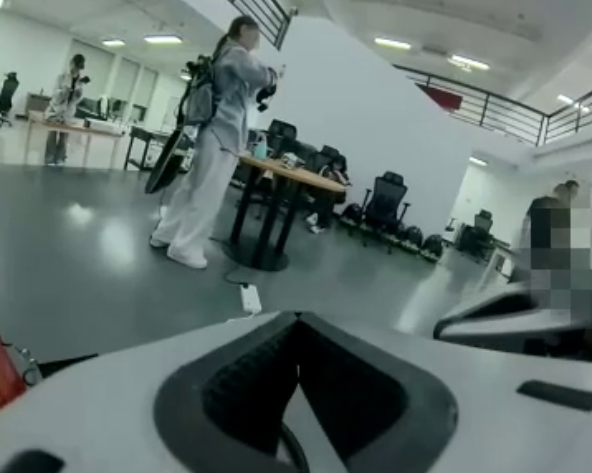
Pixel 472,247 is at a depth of 533.9 cm.
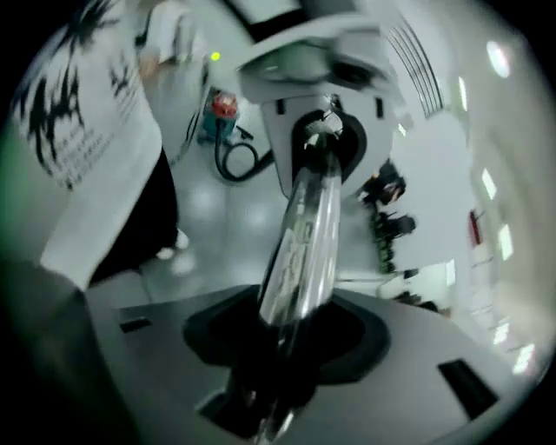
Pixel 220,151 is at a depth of 114.9 cm.
